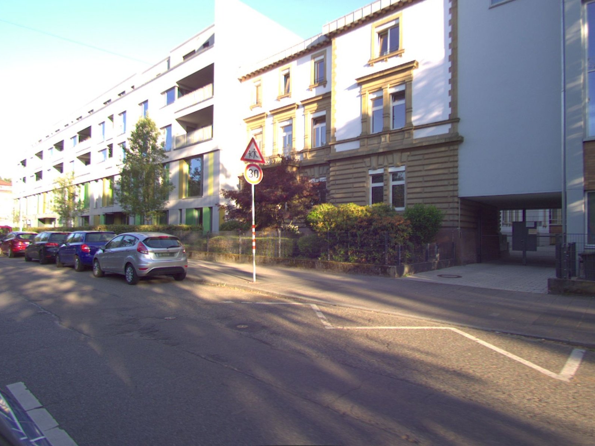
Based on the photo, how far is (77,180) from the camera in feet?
143

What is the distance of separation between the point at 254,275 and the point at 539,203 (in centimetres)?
1493

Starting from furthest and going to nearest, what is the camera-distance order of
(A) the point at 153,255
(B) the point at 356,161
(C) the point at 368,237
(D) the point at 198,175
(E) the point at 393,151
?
(D) the point at 198,175 → (B) the point at 356,161 → (E) the point at 393,151 → (C) the point at 368,237 → (A) the point at 153,255

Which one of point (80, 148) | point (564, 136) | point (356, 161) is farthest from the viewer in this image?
point (80, 148)

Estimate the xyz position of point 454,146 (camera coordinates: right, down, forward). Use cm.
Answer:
(667, -315, 1566)

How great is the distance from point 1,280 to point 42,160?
57.8 m

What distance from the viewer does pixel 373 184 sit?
18561 mm

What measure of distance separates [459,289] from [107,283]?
9847 mm

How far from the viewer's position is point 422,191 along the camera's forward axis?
16.6 meters

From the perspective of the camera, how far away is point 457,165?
15.6 meters

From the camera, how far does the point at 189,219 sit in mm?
27395

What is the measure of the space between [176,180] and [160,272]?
775 inches

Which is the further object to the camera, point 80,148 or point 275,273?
point 80,148

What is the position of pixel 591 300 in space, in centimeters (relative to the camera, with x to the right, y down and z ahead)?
(637, 163, 796)

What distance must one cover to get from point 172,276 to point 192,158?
725 inches

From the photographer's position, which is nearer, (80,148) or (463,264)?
(463,264)

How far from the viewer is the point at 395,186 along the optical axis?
59.8 feet

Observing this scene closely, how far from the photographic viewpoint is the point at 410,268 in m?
12.2

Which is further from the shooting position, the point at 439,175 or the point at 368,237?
the point at 439,175

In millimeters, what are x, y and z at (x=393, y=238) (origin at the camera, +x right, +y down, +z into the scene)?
(3081, 484, 11808)

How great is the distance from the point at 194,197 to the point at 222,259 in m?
11.5

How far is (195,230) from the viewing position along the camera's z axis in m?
24.5

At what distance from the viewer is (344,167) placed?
63.8ft
